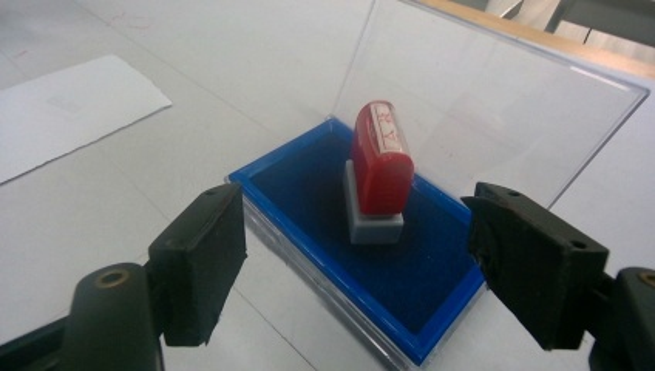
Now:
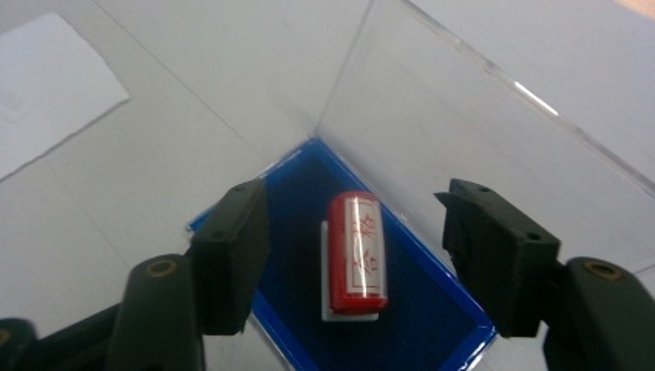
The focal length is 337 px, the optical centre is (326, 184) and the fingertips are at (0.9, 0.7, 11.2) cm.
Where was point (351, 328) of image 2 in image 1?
[379, 248]
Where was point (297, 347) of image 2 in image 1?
[332, 262]
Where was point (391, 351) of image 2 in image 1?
[419, 265]
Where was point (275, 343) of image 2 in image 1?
[313, 258]
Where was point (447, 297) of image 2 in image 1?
[461, 225]
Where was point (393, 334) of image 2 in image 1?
[418, 252]
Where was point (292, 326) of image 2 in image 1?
[325, 247]
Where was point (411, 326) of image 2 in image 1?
[434, 247]
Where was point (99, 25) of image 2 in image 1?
[148, 61]
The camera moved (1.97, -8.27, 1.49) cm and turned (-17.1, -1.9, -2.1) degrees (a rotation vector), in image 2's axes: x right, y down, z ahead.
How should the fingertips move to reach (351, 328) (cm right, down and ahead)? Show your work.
In image 1: (379, 248)
Lens distortion: small
Corrected for the turn = (379, 248) rotated by (17.1, 1.9, 2.1) degrees = (389, 149)
Parallax in y = 149 - 328 = -179 px
Pixels from centre = 149 - 184 = -35 px
Depth = (focal length * move down - pixels from centre * move ahead) / parallax = (337 * (-8.27) - (-35) * 1.49) / (-179) = (-2786.99 - (-52.15)) / (-179) = -2734.84 / (-179) = 15.3 cm
Right of the camera = (x - centre x) * depth / focal length = (351 - 326) * 15.3 / 337 = 1.1 cm
Down from the camera = (y - centre y) * depth / focal length = (328 - 184) * 15.3 / 337 = 6.5 cm
Offset = (right, down, depth) - fingertips = (1.1, 6.5, 15.3) - (0.9, 0.7, 11.2) = (0.2, 5.8, 4.1) cm
Between the fingers? no
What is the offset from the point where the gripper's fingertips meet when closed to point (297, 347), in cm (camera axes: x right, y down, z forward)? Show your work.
In image 1: (332, 262)
Lens distortion: small
Corrected for the turn = (332, 262) rotated by (17.1, 1.9, 2.1) degrees = (342, 160)
Parallax in y = 160 - 347 = -187 px
Pixels from centre = 160 - 184 = -24 px
Depth = (focal length * move down - pixels from centre * move ahead) / parallax = (337 * (-8.27) - (-24) * 1.49) / (-187) = (-2786.99 - (-35.76)) / (-187) = -2751.23 / (-187) = 14.7 cm
Right of the camera = (x - centre x) * depth / focal length = (297 - 326) * 14.7 / 337 = -1.3 cm
Down from the camera = (y - centre y) * depth / focal length = (347 - 184) * 14.7 / 337 = 7.1 cm
Offset = (right, down, depth) - fingertips = (-1.3, 7.1, 14.7) - (0.9, 0.7, 11.2) = (-2.2, 6.4, 3.5) cm
Between the fingers? no
